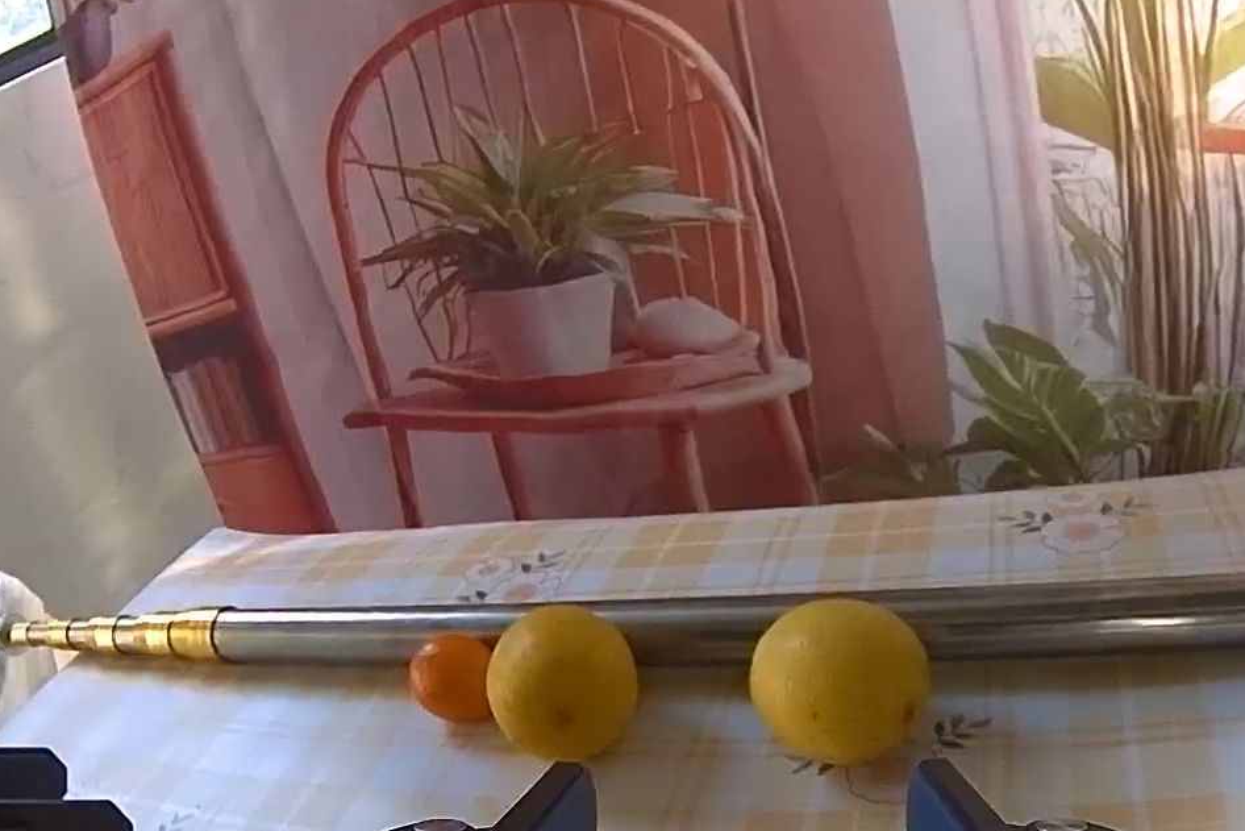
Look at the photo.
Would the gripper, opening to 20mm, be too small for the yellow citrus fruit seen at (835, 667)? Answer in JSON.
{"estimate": true}
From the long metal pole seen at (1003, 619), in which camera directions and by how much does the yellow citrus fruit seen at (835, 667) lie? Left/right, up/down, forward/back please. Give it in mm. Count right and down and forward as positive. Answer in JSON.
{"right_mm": -64, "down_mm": 12, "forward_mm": -39}
